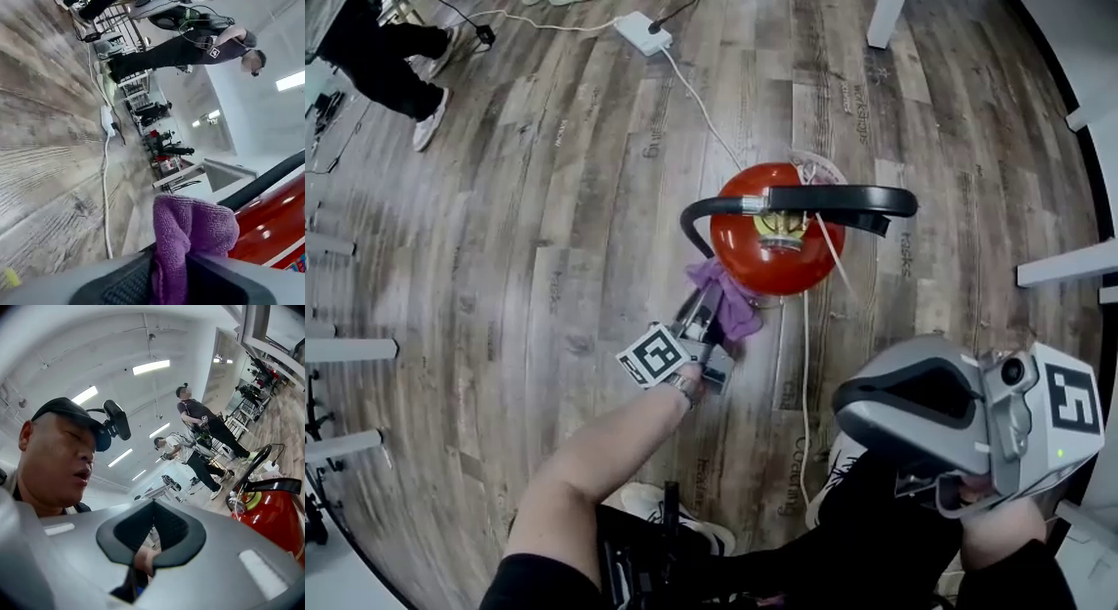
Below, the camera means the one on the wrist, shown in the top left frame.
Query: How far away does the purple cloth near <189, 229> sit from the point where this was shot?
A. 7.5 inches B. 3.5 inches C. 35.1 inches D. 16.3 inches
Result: B
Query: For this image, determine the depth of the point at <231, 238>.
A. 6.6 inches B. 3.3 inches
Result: B
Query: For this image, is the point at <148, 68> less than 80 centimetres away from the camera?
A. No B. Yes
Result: A
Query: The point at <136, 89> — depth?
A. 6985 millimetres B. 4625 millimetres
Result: B
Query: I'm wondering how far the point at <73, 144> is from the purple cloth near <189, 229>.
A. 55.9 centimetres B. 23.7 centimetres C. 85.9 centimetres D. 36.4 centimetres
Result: D
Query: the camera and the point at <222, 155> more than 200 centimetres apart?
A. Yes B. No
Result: A
